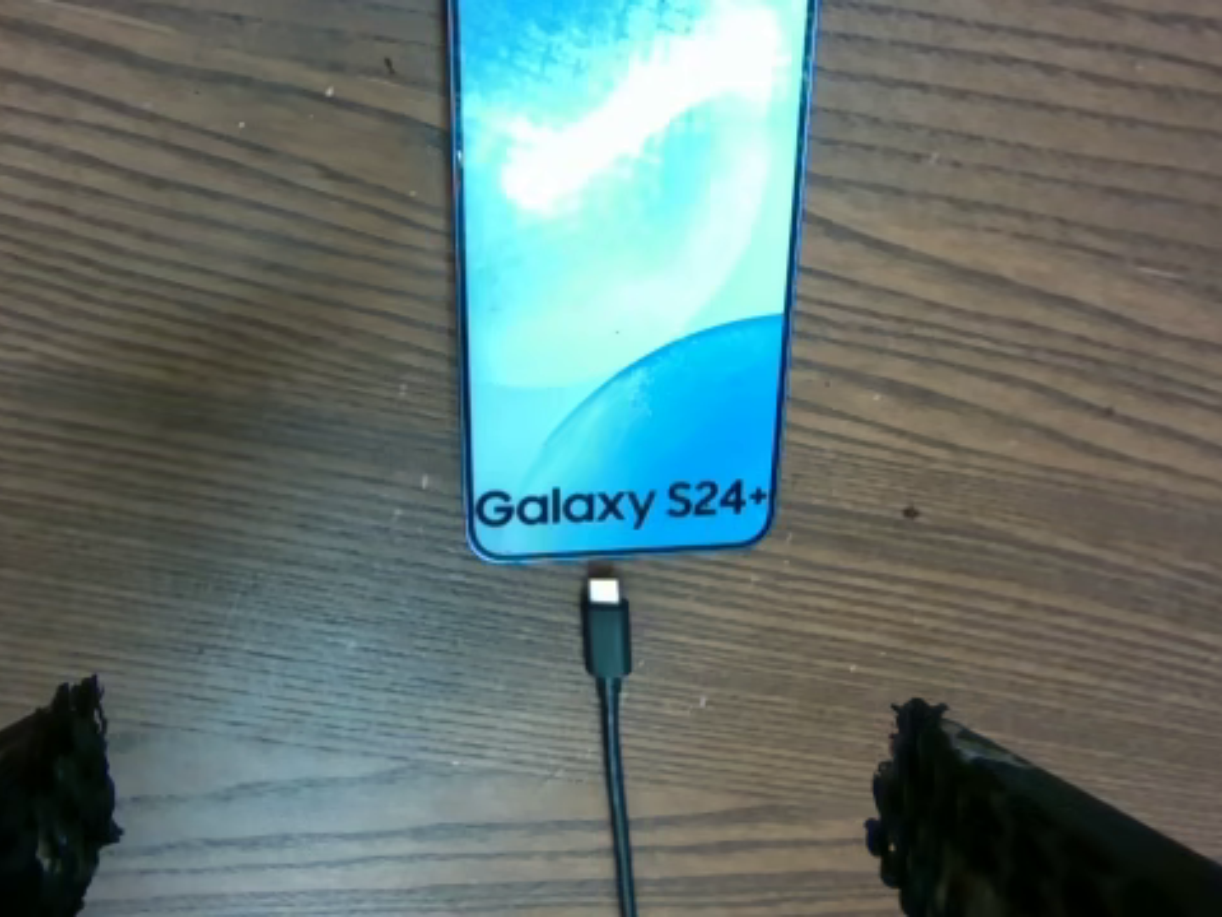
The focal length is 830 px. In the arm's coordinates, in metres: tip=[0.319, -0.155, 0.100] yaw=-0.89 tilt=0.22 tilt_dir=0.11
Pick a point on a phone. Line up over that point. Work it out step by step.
Phone: pixel (632, 255)
Spot straight below the gripper: (451, 478)
Error right in the picture ≈ 0.039 m
Error up in the picture ≈ 0.052 m
Picture right, in the arm's axes = (cos(yaw), sin(yaw)) = (cos(-0.89), sin(-0.89)) = (0.629, -0.777)
Picture up, in the arm's axes = (-sin(yaw), cos(yaw)) = (0.777, 0.629)
Move = error right * picture right + error up * picture up = 0.039 * (0.629, -0.777) + 0.052 * (0.777, 0.629) = (0.065, 0.002) m
Goal = tip + move = (0.319, -0.155) + (0.065, 0.002) = (0.384, -0.153) m
Distance to move = sqrt(0.065^2 + 0.002^2) = 0.065 m
Lined up before moving (within 0.02 m)? 0.065 >= 0.02, so no
